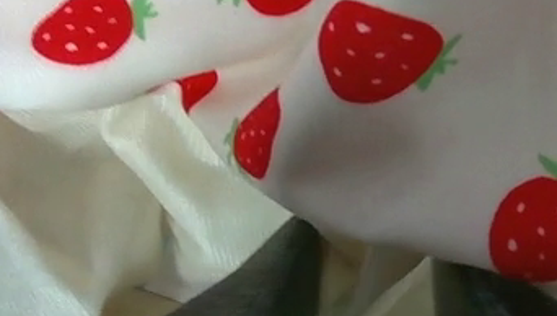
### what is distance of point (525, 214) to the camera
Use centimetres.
9.0 centimetres.

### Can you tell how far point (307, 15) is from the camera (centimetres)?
10.9 centimetres.

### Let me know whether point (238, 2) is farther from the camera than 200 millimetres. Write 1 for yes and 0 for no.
0

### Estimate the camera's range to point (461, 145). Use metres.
0.091 metres.

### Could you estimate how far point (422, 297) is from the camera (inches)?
5.4 inches.

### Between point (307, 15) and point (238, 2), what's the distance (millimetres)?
12 millimetres.

